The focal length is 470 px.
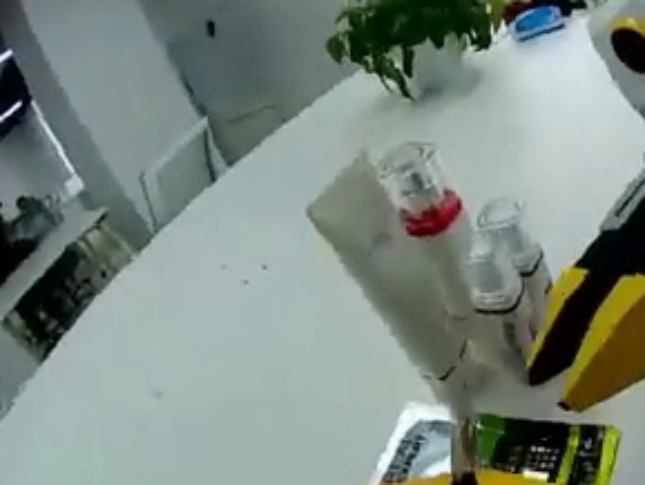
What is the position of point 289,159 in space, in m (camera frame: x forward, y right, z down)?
(1.070, -0.080, -0.187)

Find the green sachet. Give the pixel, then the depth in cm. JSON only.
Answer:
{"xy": [545, 452], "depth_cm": 24.8}

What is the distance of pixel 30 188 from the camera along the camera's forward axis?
4531mm

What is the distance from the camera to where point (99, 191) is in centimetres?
288.5

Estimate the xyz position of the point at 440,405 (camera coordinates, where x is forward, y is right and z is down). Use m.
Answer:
(0.327, 0.084, 0.121)

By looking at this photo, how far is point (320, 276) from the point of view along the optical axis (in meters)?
0.575

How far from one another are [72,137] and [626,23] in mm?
3110

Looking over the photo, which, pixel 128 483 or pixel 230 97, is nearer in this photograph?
pixel 128 483

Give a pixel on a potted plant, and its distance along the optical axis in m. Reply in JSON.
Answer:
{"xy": [411, 5], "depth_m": 0.843}

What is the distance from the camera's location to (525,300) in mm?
265

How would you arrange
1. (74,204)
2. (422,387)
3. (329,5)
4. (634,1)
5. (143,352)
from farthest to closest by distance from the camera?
1. (74,204)
2. (329,5)
3. (143,352)
4. (422,387)
5. (634,1)

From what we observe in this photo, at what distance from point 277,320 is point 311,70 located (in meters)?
2.725

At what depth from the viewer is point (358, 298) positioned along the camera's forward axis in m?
0.497

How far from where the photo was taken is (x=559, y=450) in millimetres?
243

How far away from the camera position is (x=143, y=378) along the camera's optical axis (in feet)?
2.004

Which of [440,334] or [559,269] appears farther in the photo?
[559,269]

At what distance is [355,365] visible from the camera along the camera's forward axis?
41.5 cm

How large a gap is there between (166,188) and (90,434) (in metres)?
0.812

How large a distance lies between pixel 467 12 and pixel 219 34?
2.798 m
